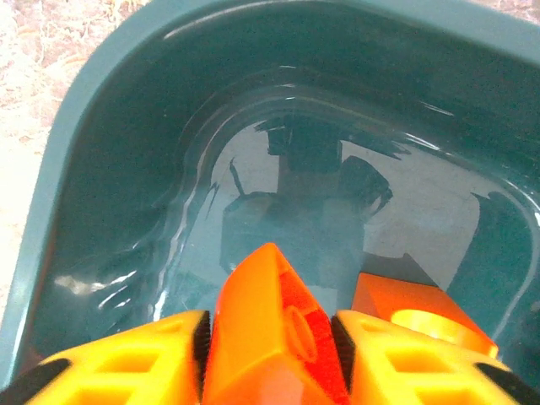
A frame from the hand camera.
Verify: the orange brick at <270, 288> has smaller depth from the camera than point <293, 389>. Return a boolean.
false
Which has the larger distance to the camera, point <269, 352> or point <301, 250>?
point <301, 250>
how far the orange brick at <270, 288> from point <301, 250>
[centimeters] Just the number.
5.0
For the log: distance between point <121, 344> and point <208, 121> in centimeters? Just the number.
7.9
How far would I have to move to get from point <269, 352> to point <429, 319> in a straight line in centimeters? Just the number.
6.5
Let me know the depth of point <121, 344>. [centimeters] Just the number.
6.9
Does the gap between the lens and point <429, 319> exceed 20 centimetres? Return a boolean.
false
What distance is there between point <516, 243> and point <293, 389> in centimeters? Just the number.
10.0
